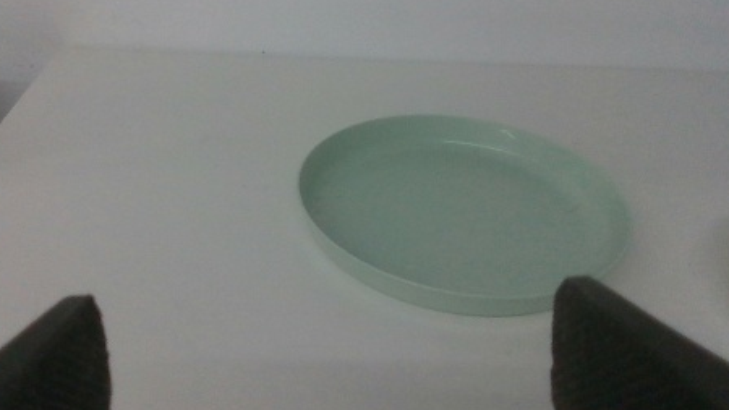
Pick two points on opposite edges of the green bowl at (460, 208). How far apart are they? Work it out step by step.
Physical span: about 18.0 cm
Edges: (299, 186), (624, 245)
Span in the image = sqrt((624 - 299)^2 + (245 - 186)^2) = 330 px
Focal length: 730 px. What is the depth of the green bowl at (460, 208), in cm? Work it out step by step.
Distance = focal length * physical span / span in the image = 730 * 18.0 / 330 = 39.8 cm
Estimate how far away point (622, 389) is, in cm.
9.6
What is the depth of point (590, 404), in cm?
10.5
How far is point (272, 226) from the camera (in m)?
0.41
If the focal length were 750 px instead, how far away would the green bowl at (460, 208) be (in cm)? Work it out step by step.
Distance = focal length * physical span / span in the image = 750 * 18.0 / 330 = 40.9 cm
